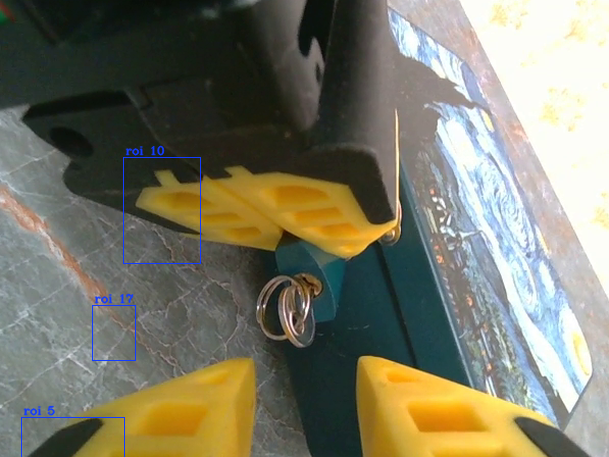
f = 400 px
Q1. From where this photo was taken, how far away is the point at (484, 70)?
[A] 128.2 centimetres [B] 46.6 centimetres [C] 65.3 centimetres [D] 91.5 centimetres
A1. B

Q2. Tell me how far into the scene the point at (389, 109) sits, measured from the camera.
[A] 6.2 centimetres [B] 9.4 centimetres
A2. A

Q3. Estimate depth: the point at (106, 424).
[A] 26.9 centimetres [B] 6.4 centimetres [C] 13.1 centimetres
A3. B

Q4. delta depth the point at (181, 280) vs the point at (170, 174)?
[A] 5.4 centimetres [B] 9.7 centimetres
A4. B

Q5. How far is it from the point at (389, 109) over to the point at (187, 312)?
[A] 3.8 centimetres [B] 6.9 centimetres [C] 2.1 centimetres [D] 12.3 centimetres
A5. D

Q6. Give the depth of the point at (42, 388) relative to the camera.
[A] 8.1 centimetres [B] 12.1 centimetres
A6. B

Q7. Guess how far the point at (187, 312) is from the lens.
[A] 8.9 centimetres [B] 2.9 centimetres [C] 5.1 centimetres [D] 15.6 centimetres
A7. D

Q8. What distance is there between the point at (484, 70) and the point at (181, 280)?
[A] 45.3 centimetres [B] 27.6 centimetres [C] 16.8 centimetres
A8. A

